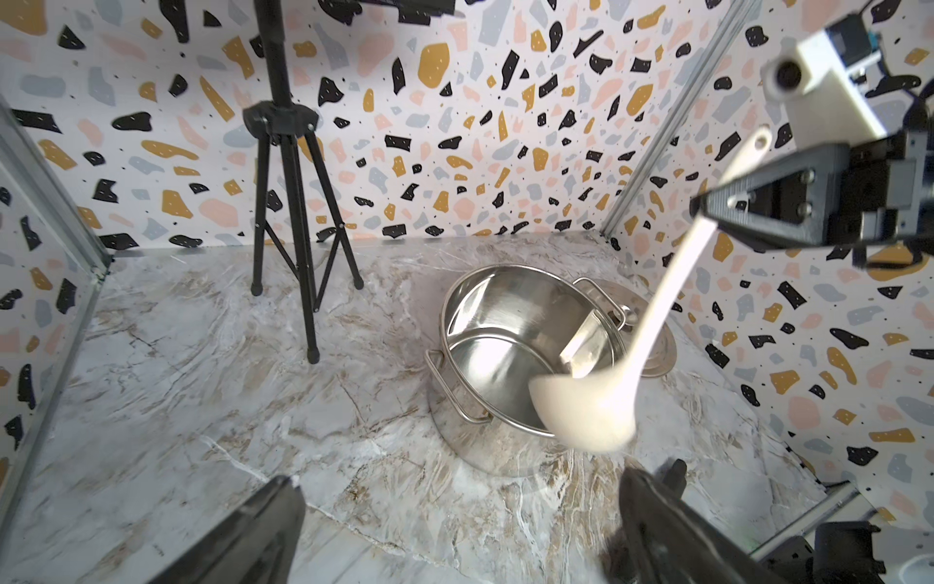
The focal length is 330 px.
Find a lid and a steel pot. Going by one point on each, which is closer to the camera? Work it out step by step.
Lid: pixel (663, 355), depth ≈ 70.1 cm
Steel pot: pixel (523, 327), depth ≈ 60.9 cm
Depths: 60.9 < 70.1
Closer: steel pot
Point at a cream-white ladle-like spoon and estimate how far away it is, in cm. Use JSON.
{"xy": [585, 408], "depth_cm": 24.6}
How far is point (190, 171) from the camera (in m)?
0.539
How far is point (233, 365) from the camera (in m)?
0.488
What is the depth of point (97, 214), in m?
0.534
